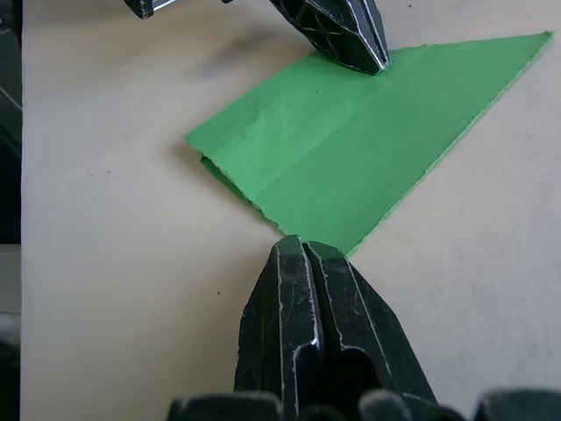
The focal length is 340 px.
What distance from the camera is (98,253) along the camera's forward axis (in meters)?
0.121

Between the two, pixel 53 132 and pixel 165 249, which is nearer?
pixel 165 249

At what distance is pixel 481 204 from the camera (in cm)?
10.5

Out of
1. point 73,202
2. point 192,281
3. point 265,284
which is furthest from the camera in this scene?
point 73,202

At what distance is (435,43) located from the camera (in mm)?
152

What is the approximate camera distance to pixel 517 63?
0.134 m

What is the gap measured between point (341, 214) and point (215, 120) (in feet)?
0.239

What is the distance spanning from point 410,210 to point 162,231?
85mm

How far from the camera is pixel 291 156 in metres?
0.133

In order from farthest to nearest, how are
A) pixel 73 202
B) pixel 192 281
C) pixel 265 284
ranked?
pixel 73 202, pixel 192 281, pixel 265 284

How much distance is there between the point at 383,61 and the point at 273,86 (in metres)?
0.049

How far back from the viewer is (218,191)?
129 mm

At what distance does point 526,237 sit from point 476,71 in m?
0.075

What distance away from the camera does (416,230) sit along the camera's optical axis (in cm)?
10.1

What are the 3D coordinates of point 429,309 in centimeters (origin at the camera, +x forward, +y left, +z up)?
(8.8, -3.8, -2.6)

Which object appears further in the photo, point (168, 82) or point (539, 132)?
point (168, 82)

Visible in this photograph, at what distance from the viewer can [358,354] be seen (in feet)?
0.189

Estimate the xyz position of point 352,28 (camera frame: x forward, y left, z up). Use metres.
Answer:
(0.137, -0.029, 0.072)

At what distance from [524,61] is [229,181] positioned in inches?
4.94

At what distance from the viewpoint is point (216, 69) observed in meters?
0.172

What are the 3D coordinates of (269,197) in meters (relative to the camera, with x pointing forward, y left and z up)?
(0.124, 0.004, 0.004)

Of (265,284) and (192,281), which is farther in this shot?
(192,281)

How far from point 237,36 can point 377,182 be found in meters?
0.122
